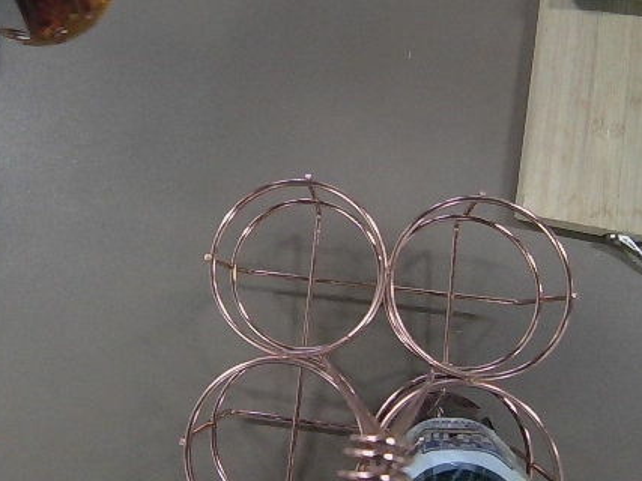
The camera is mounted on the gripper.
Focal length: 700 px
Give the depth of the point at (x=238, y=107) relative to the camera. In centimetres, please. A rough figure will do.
51 centimetres
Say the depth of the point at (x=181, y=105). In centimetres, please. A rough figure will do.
51 centimetres
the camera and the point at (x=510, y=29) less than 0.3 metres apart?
no
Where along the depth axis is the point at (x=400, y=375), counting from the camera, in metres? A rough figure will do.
0.46 metres
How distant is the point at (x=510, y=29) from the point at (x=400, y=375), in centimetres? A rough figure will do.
27 centimetres
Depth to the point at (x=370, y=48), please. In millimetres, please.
518 millimetres
